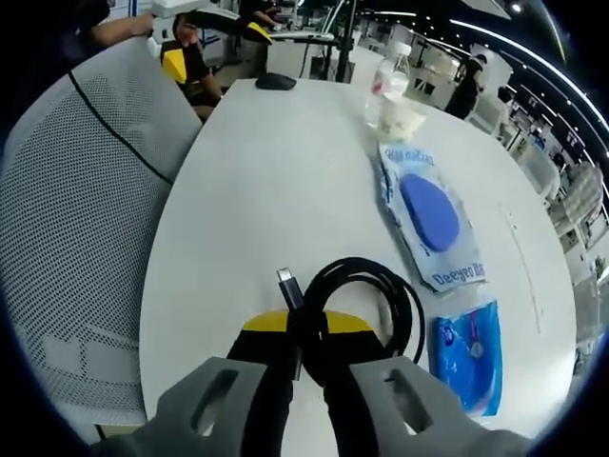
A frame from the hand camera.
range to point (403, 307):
14.2 cm
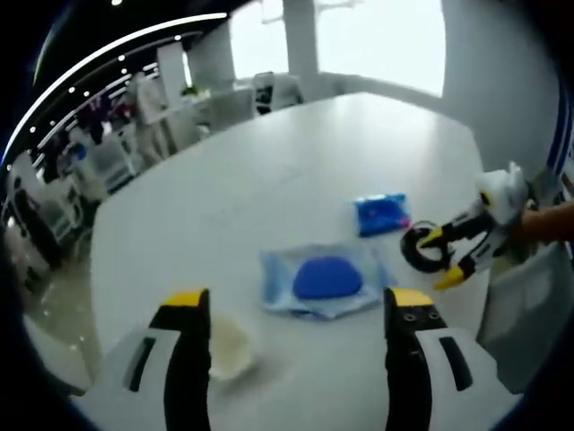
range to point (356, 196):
44.3 cm
